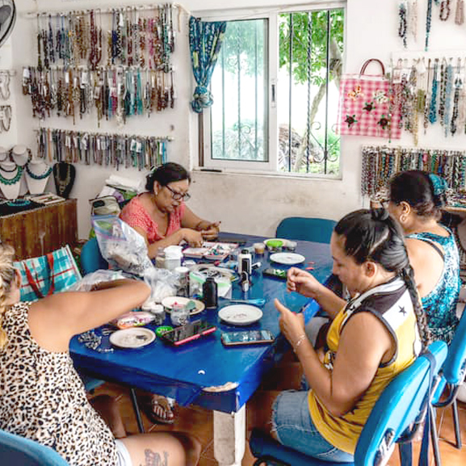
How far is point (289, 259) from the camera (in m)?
3.00
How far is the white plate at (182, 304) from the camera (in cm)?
236.9
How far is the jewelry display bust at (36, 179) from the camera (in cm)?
469.9
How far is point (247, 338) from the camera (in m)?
2.05
